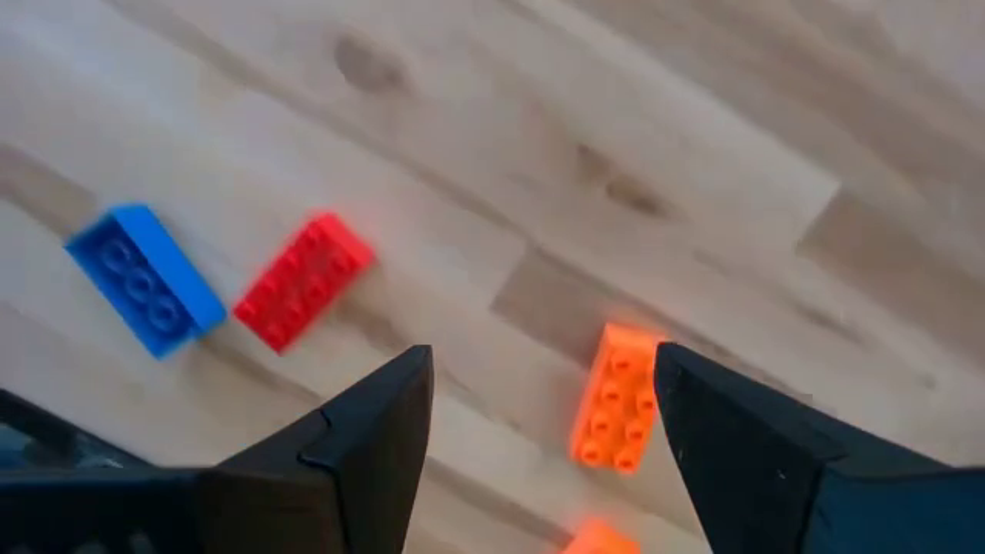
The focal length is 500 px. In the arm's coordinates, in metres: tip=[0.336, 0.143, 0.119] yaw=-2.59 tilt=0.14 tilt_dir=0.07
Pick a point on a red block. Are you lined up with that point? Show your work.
Red block: at (302, 277)
Going straight down, the gripper lands at: (560, 239)
Offset right in the picture ≈ -0.114 m
Offset up in the picture ≈ -0.015 m
Picture right, in the arm's axes = (cos(yaw), sin(yaw)) = (cos(-2.59), sin(-2.59)) = (-0.852, -0.524)
Picture up, in the arm's axes = (-sin(yaw), cos(yaw)) = (0.524, -0.852)
Move = offset right × picture right + offset up × picture up = -0.114 × (-0.852, -0.524) + (-0.015) × (0.524, -0.852) = (0.089, 0.073) m
New position = tip + move = (0.336, 0.143) + (0.089, 0.073) = (0.425, 0.216) m
Distance to move = √(0.089² + 0.073²) = 0.115 m
Lined up (within 0.02 m)? 0.115 ≥ 0.02, so no
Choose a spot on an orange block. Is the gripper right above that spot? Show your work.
Orange block: at (619, 394)
Going straight down, the gripper lands at: (560, 239)
Offset right in the picture ≈ 0.028 m
Offset up in the picture ≈ -0.064 m
Picture right, in the arm's axes = (cos(yaw), sin(yaw)) = (cos(-2.59), sin(-2.59)) = (-0.852, -0.524)
Picture up, in the arm's axes = (-sin(yaw), cos(yaw)) = (0.524, -0.852)
Move = offset right × picture right + offset up × picture up = 0.028 × (-0.852, -0.524) + (-0.064) × (0.524, -0.852) = (-0.057, 0.040) m
New position = tip + move = (0.336, 0.143) + (-0.057, 0.040) = (0.279, 0.183) m
Distance to move = √((-0.057)² + 0.040²) = 0.070 m
Lined up (within 0.02 m)? 0.070 ≥ 0.02, so no
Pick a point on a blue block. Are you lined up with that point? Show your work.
Blue block: at (145, 277)
Going straight down, the gripper lands at: (560, 239)
Offset right in the picture ≈ -0.188 m
Offset up in the picture ≈ -0.016 m
Picture right, in the arm's axes = (cos(yaw), sin(yaw)) = (cos(-2.59), sin(-2.59)) = (-0.852, -0.524)
Picture up, in the arm's axes = (-sin(yaw), cos(yaw)) = (0.524, -0.852)
Move = offset right × picture right + offset up × picture up = -0.188 × (-0.852, -0.524) + (-0.016) × (0.524, -0.852) = (0.152, 0.112) m
New position = tip + move = (0.336, 0.143) + (0.152, 0.112) = (0.488, 0.255) m
Distance to move = √(0.152² + 0.112²) = 0.189 m
Lined up (within 0.02 m)? 0.189 ≥ 0.02, so no
